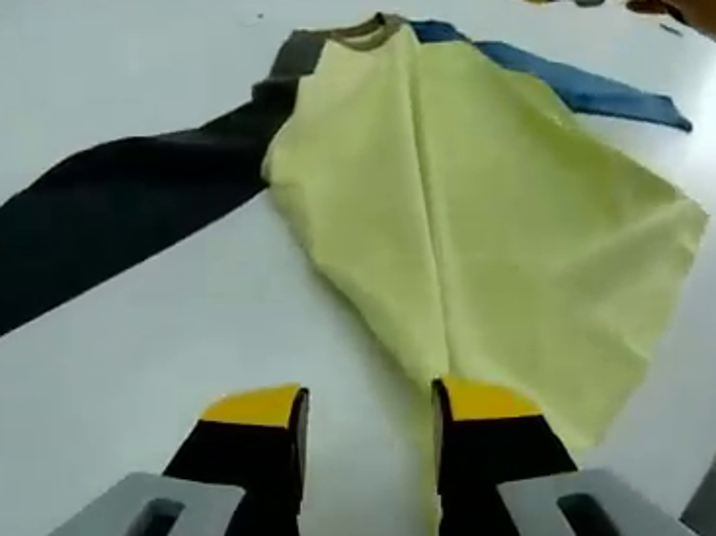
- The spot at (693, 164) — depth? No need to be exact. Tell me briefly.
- It's roughly 35 cm from the lens.
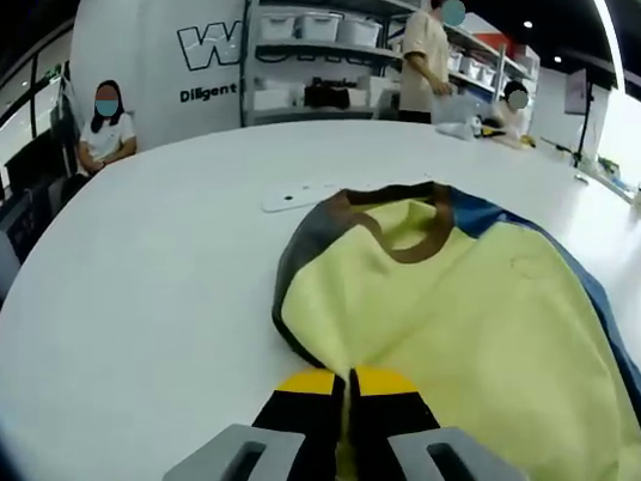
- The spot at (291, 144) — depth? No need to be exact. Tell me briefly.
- It's roughly 52 cm from the lens.
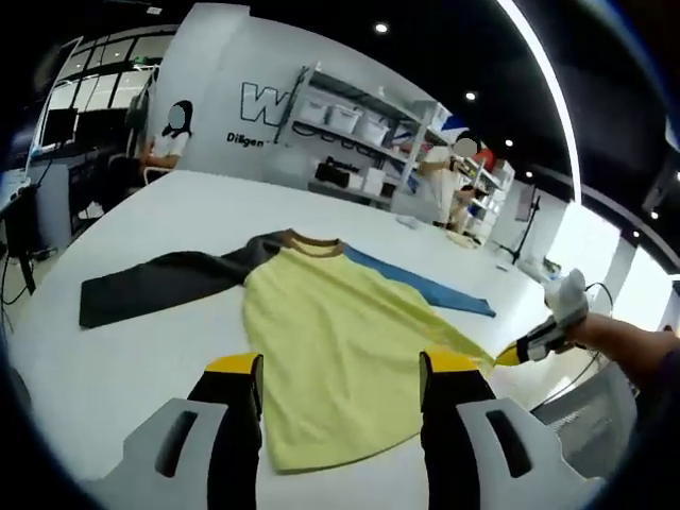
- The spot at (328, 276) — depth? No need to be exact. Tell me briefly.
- It's roughly 38 cm from the lens.
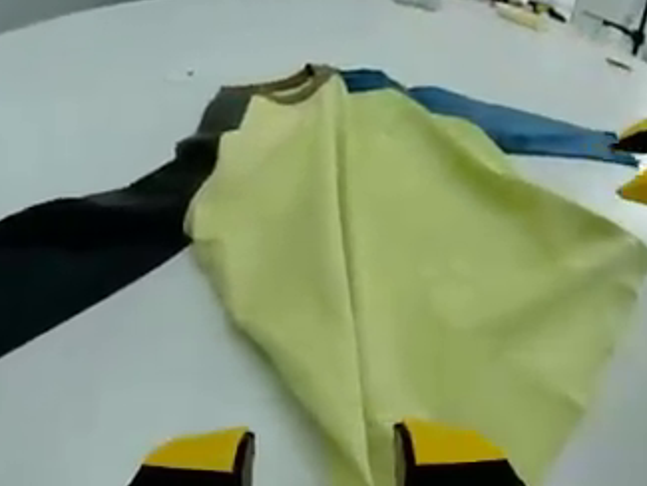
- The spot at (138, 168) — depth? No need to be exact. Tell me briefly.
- It's roughly 31 cm from the lens.
